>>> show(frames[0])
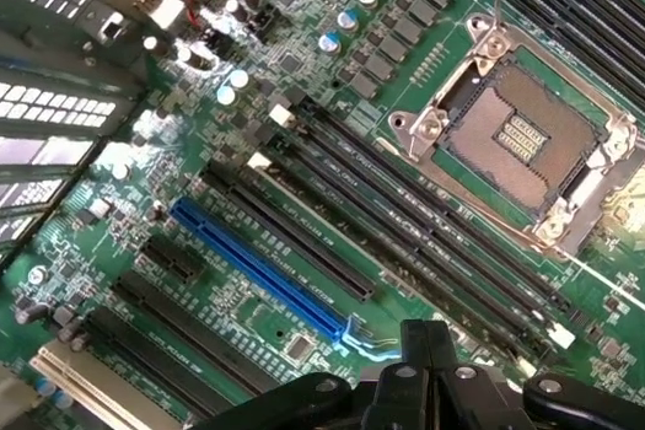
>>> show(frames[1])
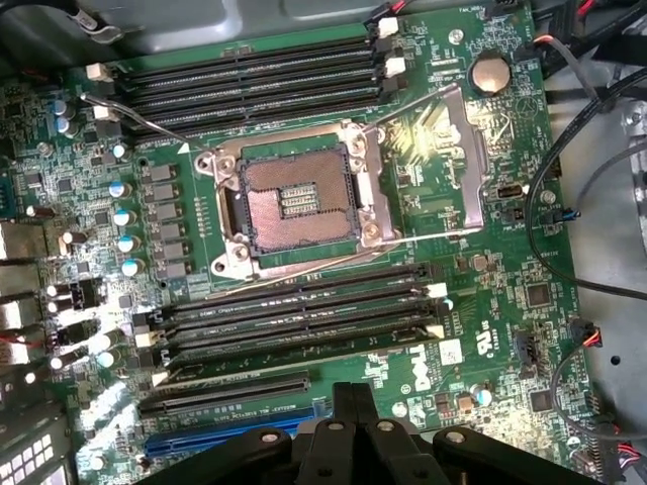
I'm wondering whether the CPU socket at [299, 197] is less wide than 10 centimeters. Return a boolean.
true

